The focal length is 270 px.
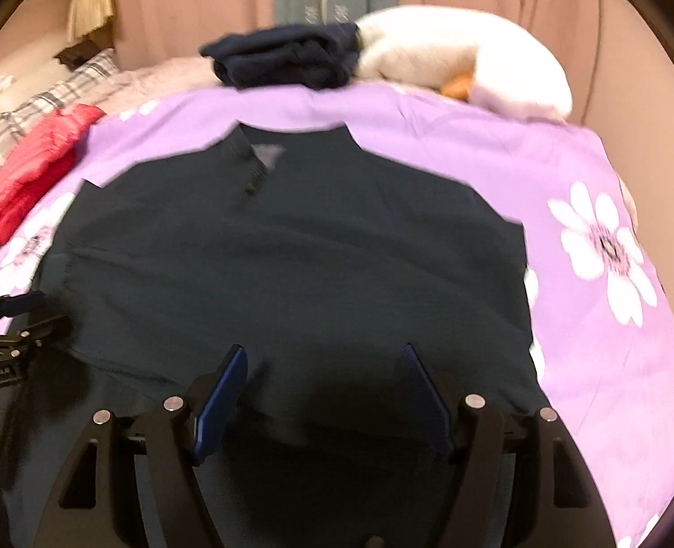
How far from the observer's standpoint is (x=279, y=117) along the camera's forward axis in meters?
0.37

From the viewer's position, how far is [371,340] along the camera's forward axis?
0.14 m

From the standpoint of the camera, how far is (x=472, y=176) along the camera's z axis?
0.31 m

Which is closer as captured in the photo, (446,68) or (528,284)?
(528,284)

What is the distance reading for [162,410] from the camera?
61 mm

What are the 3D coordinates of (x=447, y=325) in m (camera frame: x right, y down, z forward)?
(0.060, 0.028, 0.140)

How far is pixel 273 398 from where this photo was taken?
0.12 m

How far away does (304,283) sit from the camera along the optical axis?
0.17m

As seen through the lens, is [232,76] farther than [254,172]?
Yes

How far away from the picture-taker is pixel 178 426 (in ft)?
0.19

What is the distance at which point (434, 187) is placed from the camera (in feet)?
0.83

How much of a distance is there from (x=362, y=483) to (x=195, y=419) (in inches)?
3.51

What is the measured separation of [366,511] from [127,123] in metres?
0.71

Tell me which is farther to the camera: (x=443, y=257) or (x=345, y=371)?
(x=443, y=257)

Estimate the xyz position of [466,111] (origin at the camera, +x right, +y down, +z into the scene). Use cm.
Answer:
(20.9, -26.0, 34.9)

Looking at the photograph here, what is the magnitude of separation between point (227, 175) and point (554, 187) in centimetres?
46.8

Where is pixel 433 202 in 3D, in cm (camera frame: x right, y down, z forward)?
(8.8, -6.4, 23.2)

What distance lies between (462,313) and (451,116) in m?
0.35

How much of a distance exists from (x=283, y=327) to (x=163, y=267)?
11.2cm

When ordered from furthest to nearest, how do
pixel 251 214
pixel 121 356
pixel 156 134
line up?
pixel 156 134 → pixel 251 214 → pixel 121 356

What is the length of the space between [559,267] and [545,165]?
230 millimetres

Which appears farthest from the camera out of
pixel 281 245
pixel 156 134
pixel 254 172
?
pixel 156 134

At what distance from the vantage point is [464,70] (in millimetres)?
355
